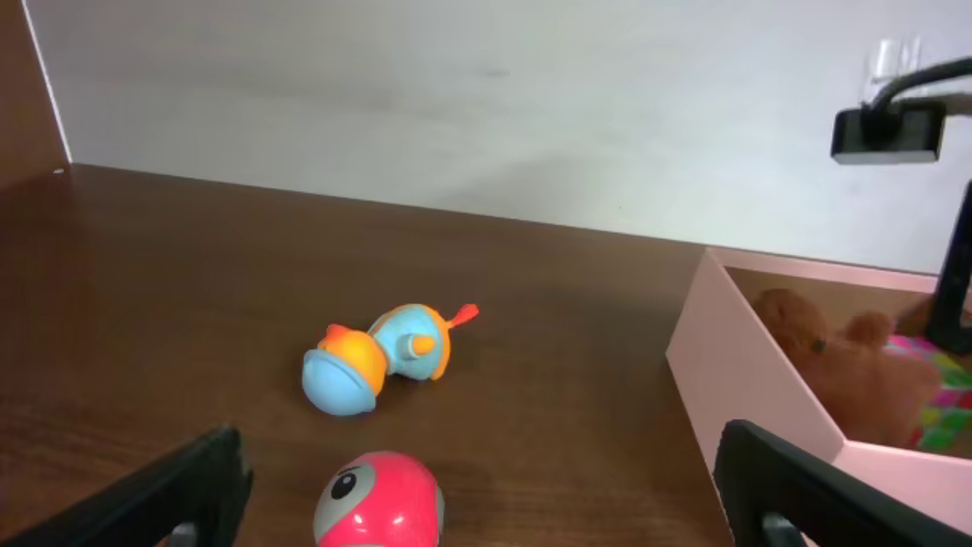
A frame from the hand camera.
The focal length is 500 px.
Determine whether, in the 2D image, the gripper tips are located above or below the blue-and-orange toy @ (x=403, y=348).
The gripper tips appear below the blue-and-orange toy @ (x=403, y=348) in the 2D image.
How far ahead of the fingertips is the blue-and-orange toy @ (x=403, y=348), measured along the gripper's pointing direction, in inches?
It's 8.0in.
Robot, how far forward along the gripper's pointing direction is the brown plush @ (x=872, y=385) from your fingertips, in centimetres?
17.3cm.
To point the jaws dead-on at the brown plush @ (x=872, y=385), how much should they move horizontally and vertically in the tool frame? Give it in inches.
To center the brown plush @ (x=872, y=385) on the tool axis, the gripper moves 9.5in right and 4.9in down.
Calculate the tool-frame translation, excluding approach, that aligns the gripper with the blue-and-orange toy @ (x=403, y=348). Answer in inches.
The sideways and vertical offset from the gripper's axis to the blue-and-orange toy @ (x=403, y=348) is 2.2in left and 4.6in down.
